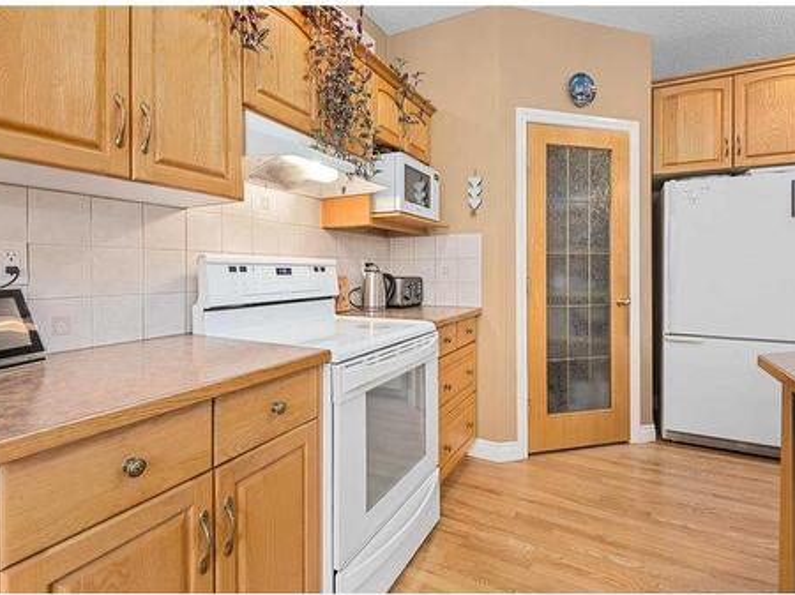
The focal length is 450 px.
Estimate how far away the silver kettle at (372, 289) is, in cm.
257.2
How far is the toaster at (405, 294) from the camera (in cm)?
266.4
